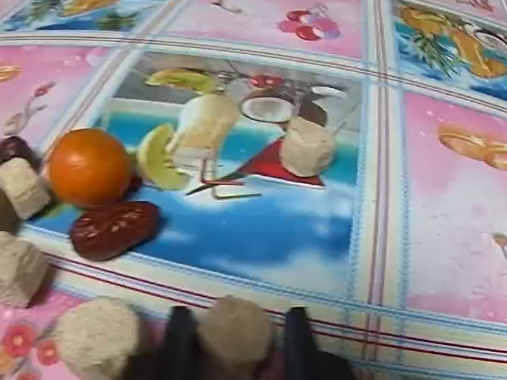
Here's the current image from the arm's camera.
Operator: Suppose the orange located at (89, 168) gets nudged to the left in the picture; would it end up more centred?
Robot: No.
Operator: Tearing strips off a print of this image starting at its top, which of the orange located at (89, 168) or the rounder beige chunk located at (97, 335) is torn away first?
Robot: The orange.
